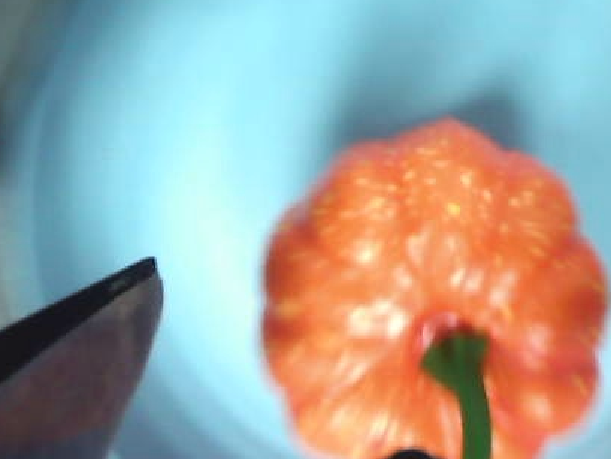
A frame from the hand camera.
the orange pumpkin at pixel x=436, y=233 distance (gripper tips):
1.1 cm
